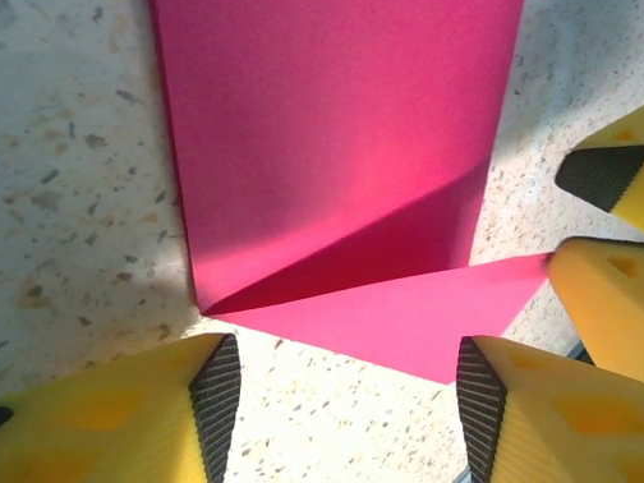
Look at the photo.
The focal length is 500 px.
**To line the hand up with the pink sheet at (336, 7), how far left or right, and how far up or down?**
0.003 metres to the left and 0.059 metres up should do it.

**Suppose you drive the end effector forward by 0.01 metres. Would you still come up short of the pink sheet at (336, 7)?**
yep

